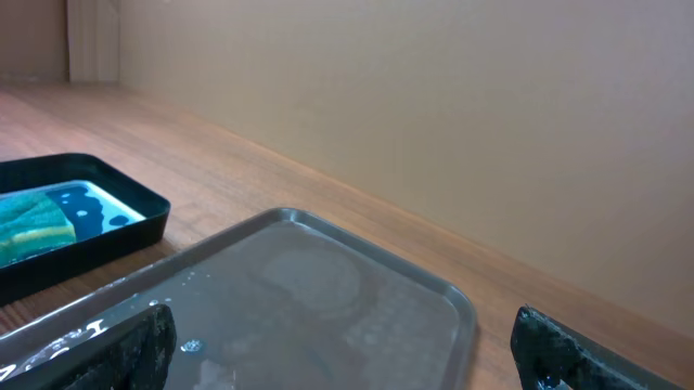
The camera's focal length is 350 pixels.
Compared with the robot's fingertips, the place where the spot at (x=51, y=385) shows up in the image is lower.
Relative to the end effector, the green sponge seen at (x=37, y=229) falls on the left.
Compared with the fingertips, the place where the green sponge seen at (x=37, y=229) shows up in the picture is higher.
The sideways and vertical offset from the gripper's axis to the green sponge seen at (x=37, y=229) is 29 cm left and 10 cm down.
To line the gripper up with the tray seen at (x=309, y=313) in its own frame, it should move 4 cm left and 19 cm down.
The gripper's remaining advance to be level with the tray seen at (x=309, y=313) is 20 cm.
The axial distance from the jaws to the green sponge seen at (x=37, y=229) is 21 cm.
